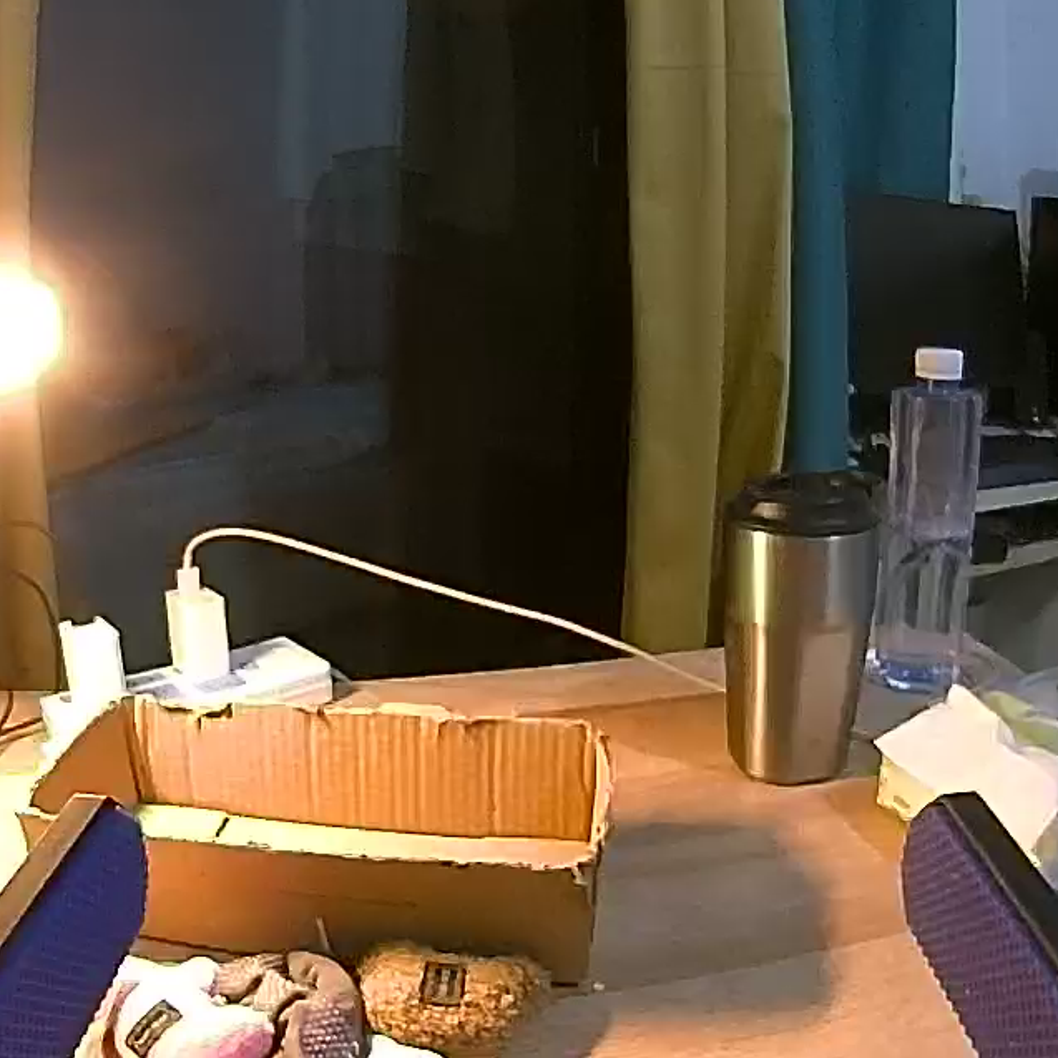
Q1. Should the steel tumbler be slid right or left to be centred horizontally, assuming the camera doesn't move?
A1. left

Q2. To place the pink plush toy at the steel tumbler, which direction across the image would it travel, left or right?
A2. right

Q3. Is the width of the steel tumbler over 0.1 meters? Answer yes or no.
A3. no

